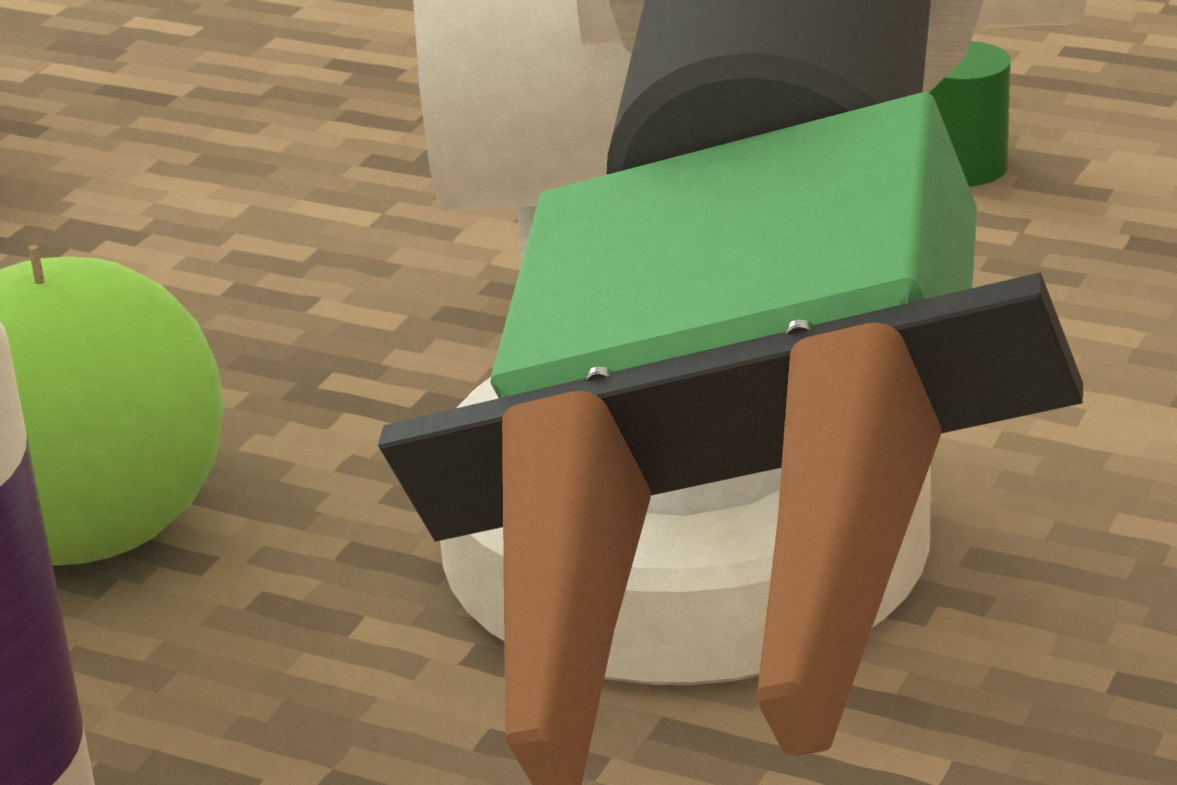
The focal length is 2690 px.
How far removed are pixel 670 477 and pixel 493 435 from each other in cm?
2.9

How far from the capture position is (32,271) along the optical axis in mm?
700

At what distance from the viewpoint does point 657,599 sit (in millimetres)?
643

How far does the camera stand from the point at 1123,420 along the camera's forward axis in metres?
0.75

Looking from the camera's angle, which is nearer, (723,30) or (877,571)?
(877,571)

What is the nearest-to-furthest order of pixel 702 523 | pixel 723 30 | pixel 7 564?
1. pixel 723 30
2. pixel 7 564
3. pixel 702 523

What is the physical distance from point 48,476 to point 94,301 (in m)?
0.05

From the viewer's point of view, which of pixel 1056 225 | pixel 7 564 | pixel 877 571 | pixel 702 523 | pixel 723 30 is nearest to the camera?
pixel 877 571

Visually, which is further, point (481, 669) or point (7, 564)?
point (481, 669)

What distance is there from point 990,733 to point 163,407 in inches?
8.80

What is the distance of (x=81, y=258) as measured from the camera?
0.71 metres

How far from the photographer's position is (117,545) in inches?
27.53

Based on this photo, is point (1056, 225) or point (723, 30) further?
point (1056, 225)

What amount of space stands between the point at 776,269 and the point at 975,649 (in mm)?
262

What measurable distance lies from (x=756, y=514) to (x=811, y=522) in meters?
0.28

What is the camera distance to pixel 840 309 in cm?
41.4

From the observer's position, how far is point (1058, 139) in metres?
0.91

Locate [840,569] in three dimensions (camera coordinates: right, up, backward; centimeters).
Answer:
(3.5, -2.5, -37.7)

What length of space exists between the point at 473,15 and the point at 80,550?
19.6 centimetres

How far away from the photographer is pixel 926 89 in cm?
53.6

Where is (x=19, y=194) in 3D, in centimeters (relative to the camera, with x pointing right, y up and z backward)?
(-19.4, 6.7, -91.4)

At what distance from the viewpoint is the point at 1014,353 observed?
1.331 feet

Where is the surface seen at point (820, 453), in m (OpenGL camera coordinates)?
(0.034, -0.009, -0.392)
